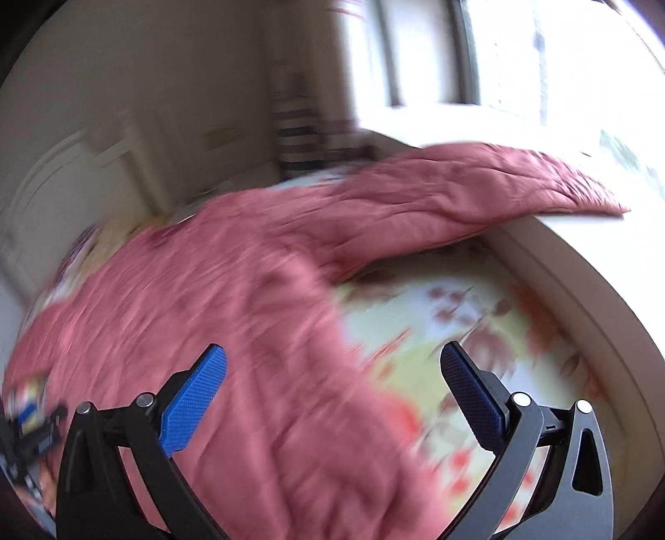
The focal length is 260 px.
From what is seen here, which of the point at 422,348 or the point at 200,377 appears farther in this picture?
the point at 422,348

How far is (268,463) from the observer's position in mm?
118

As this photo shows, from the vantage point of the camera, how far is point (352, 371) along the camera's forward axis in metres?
0.152

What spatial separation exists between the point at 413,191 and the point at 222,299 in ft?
0.667

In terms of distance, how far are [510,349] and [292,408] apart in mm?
161

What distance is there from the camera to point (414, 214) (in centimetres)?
20.6

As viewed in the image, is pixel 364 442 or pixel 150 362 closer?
pixel 364 442

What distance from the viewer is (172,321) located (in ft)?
0.704

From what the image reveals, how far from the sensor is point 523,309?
0.171 metres

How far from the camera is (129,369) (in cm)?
17.8

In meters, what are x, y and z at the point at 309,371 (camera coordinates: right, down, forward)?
(-0.016, 0.064, 0.158)

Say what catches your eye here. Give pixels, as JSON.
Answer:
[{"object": "window sill", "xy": [582, 258]}]

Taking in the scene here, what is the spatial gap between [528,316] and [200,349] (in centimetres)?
27.5

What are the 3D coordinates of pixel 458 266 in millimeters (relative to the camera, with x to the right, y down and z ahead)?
(116, -6, 219)

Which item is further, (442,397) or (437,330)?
(437,330)

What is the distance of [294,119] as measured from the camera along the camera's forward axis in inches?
28.84

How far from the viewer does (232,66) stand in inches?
29.32
